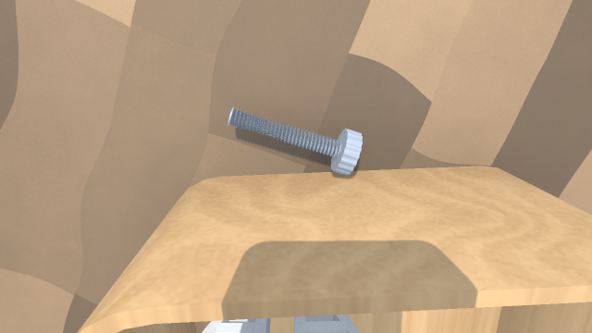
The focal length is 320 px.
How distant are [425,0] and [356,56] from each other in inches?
1.35

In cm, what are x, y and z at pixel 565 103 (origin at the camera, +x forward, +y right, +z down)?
(14.5, 12.1, -2.8)

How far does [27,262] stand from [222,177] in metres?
0.110

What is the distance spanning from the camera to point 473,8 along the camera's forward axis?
0.131m

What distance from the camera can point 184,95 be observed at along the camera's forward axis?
0.138 metres

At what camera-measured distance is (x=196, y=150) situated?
14.6 centimetres

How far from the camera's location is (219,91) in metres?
0.138

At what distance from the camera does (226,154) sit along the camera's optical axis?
0.147 metres

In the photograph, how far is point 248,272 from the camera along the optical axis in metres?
0.081

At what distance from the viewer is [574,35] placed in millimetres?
136

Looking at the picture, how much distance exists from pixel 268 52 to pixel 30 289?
17.0 cm

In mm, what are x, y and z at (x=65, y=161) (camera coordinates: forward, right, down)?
(145, -104, -2)

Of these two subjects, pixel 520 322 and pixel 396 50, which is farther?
pixel 520 322

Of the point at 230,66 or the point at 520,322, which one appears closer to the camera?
the point at 230,66

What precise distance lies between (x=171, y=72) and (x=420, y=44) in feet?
0.344

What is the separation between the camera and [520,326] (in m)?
0.162
